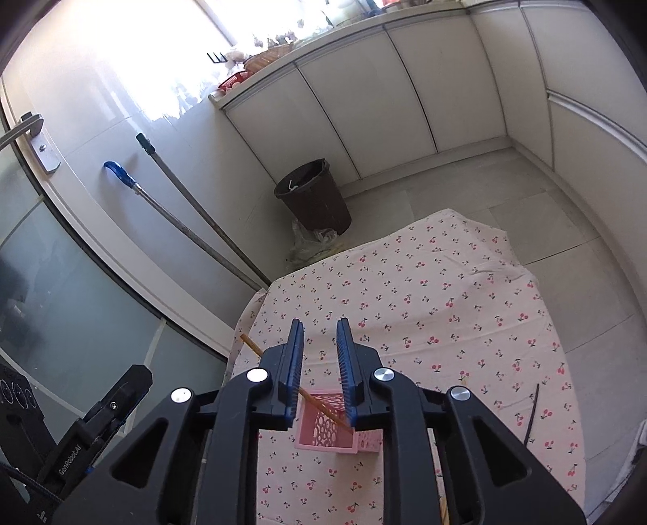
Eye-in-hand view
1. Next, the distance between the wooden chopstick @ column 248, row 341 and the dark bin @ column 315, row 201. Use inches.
Straight line: 29.8 in.
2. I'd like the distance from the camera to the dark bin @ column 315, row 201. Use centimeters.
Around 94.8 cm.
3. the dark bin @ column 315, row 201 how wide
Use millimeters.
My estimate is 214 mm.
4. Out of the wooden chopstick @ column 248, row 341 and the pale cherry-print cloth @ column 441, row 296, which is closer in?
The wooden chopstick.
